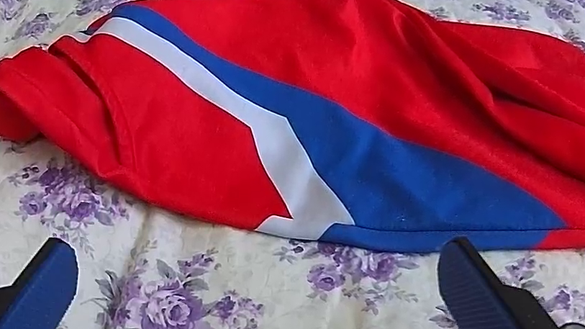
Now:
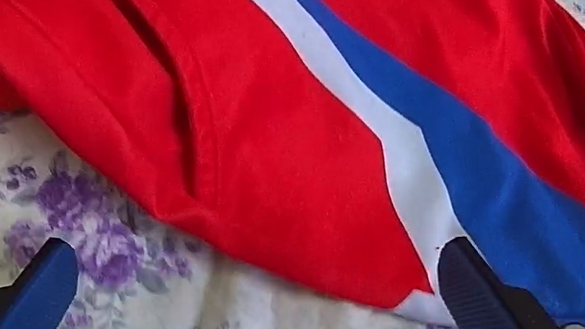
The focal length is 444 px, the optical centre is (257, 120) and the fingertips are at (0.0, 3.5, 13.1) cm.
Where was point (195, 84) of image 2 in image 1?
[115, 106]
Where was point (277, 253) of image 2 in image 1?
[176, 198]
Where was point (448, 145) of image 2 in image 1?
[308, 125]
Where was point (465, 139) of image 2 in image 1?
[322, 119]
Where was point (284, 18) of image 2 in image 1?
[172, 63]
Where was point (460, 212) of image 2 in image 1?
[318, 167]
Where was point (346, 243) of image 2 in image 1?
[225, 191]
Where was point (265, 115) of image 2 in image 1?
[163, 120]
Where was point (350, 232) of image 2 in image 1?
[228, 184]
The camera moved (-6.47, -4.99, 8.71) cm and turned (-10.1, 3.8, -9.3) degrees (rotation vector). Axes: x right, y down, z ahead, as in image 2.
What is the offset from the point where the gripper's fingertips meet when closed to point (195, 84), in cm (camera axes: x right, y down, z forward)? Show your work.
Match in image 1: (115, 106)
Lens distortion: too large to triangulate
Depth ≈ 12.0 cm
Right of the camera = (x - centre x) × depth / focal length = (195 - 257) × 12.0 / 444 = -1.7 cm
Down from the camera = (y - centre y) × depth / focal length = (84 - 120) × 12.0 / 444 = -1.0 cm
Offset = (right, down, depth) - fingertips = (-1.7, -1.0, 12.0) - (0.0, 3.5, 13.1) = (-1.7, -4.5, -1.1) cm
Is that point where the fingertips would close? no
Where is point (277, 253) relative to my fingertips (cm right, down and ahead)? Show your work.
Match in image 1: (176, 198)
Lens distortion: small
Without the rotation = (176, 198) rotated by (10.1, -3.8, 9.3) degrees = (141, 103)
Parallax in y = 103 - 253 = -150 px
Pixels from centre = 103 - 120 = -17 px
Depth = (focal length × move down - pixels from centre × move ahead) / parallax = (444 × (-4.99) - (-17) × 8.71) / (-150) = (-2215.56 - (-148.07)) / (-150) = -2067.49 / (-150) = 13.8 cm
Right of the camera ≈ 0.6 cm
Down from the camera ≈ 4.3 cm
Offset = (right, down, depth) - fingertips = (0.6, 4.3, 13.8) - (0.0, 3.5, 13.1) = (0.6, 0.8, 0.7) cm
Is that point where the fingertips would close? maybe
